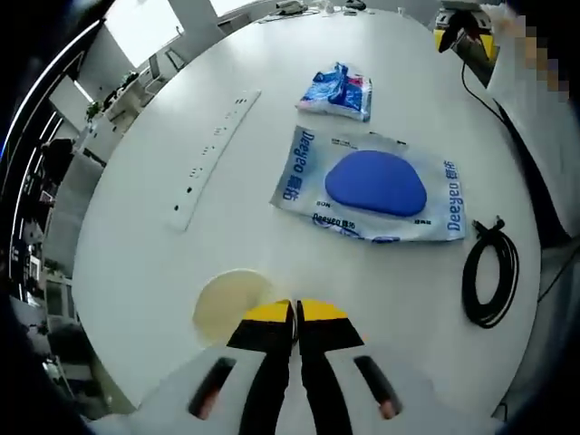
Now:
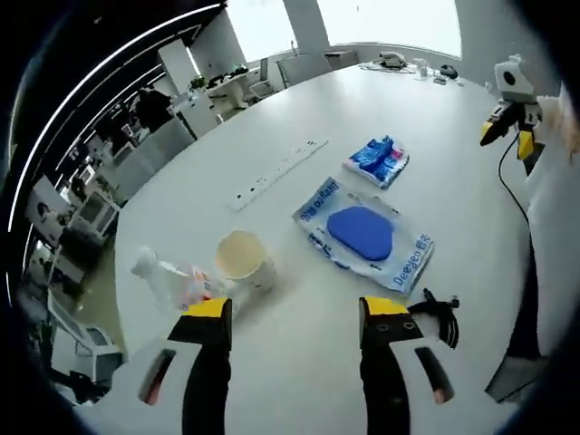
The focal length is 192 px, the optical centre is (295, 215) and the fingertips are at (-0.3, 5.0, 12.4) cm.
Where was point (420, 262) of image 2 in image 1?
[461, 194]
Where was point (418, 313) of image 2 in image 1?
[481, 251]
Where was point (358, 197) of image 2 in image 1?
[346, 139]
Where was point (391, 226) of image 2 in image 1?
[407, 162]
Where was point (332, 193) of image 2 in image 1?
[309, 147]
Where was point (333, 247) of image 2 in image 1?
[355, 221]
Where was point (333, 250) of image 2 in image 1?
[357, 225]
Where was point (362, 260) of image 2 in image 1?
[401, 220]
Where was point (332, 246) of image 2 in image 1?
[352, 219]
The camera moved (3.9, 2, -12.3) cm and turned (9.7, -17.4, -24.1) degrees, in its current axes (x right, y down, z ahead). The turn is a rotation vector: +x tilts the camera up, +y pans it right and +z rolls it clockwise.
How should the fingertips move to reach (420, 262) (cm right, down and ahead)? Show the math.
Same point in image 1: (461, 194)
Lens distortion: too large to triangulate
Depth by eye ≈ 21.0 cm
Right of the camera ≈ 16.7 cm
Down from the camera ≈ 6.3 cm
Offset = (right, down, depth) - fingertips = (16.7, 6.3, 21.0) - (-0.3, 5.0, 12.4) = (17.0, 1.3, 8.6) cm
Is that point where the fingertips would close? no
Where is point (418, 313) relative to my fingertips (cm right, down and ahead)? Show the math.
Same point in image 1: (481, 251)
Lens distortion: too large to triangulate
Depth by eye ≈ 17.8 cm
Right of the camera ≈ 15.2 cm
Down from the camera ≈ 12.1 cm
Offset = (right, down, depth) - fingertips = (15.2, 12.1, 17.8) - (-0.3, 5.0, 12.4) = (15.5, 7.1, 5.4) cm
Is that point where the fingertips would close? no
